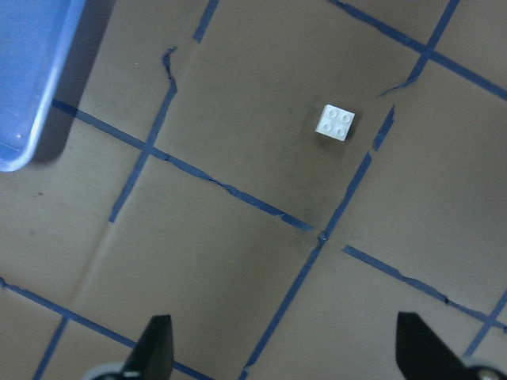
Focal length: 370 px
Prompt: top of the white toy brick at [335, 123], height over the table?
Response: Approximately 2 cm.

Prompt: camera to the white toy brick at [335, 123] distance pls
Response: Approximately 40 cm.

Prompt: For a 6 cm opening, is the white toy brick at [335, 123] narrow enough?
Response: Yes.

